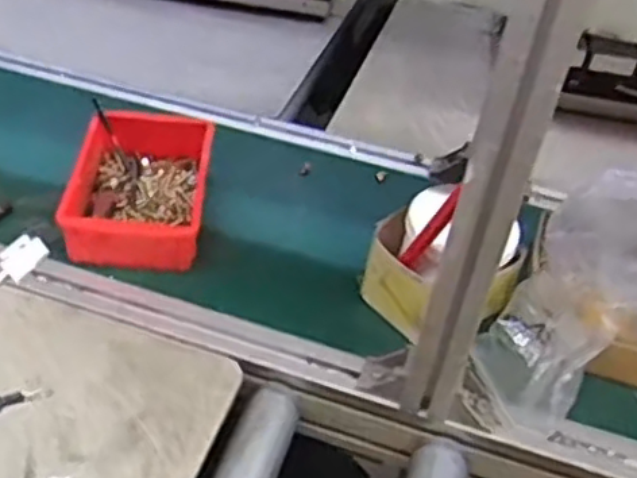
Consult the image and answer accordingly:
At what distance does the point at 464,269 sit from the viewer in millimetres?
584

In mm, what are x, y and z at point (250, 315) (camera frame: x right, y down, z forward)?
(-64, 71, 758)

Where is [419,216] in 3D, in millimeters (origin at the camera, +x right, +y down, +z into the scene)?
(88, -20, 729)

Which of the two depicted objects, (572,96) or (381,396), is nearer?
(381,396)

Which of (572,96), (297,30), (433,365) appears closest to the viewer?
(433,365)

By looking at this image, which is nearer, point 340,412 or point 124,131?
point 340,412

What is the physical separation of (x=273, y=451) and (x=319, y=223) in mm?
257

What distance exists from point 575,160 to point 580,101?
7.7 cm

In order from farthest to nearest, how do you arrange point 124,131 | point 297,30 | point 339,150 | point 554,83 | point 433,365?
point 297,30 → point 339,150 → point 124,131 → point 433,365 → point 554,83

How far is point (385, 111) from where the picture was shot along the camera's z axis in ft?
3.614

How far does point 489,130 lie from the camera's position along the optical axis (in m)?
0.513

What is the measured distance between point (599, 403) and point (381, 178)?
338 millimetres

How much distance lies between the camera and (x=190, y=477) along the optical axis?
0.626 meters

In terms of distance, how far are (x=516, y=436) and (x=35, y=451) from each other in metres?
0.383

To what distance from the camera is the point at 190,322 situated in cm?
74.3

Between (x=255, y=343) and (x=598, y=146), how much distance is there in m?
0.577

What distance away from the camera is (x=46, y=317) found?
2.361 ft

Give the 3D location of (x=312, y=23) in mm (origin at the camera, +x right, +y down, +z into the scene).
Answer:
(-10, -335, 1256)

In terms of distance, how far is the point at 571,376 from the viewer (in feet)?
2.244

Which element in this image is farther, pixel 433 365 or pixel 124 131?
pixel 124 131

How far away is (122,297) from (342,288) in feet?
0.685

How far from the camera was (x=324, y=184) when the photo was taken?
90.6 cm

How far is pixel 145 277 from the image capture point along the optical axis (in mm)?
771
